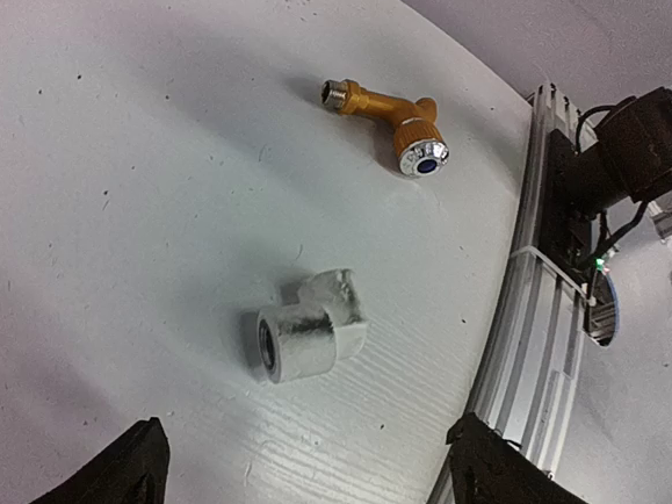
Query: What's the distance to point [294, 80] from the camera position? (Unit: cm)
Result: about 29.0 centimeters
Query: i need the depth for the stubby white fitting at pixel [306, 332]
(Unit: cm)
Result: about 17.9 centimeters
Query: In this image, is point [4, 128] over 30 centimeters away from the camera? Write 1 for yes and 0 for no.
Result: 0
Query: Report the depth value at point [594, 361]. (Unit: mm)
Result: about 301 millimeters
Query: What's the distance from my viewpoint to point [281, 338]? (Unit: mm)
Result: about 173 millimeters
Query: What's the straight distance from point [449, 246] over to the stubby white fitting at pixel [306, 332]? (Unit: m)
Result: about 0.153 meters
